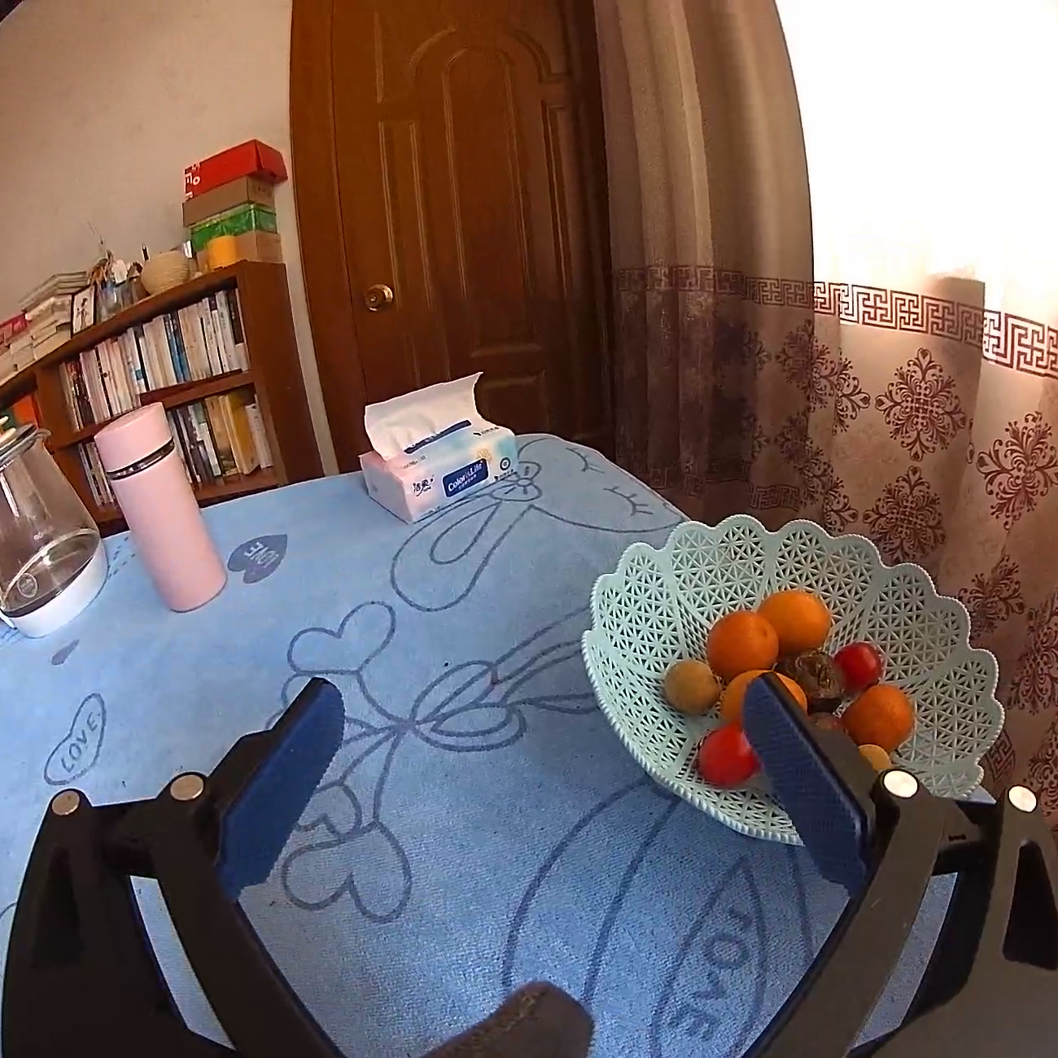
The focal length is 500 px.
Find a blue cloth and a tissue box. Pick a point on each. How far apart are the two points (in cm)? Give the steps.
Blue cloth: at (465, 855), depth ~ 17.8 cm
Tissue box: at (437, 477), depth ~ 42.6 cm
Offset across the image ~ 19.5 cm
Depth offset = 42.6 - 17.8 = 24.8 cm
Straight-line distance = sqrt(offset across the image**2 + depth offset**2) = sqrt(19.5**2 + 24.8**2) = 31.5 cm
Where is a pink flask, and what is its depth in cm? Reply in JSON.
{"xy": [159, 505], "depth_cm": 29.5}
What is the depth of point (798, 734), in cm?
8.3
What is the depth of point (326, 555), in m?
0.388
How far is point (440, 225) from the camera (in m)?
1.065
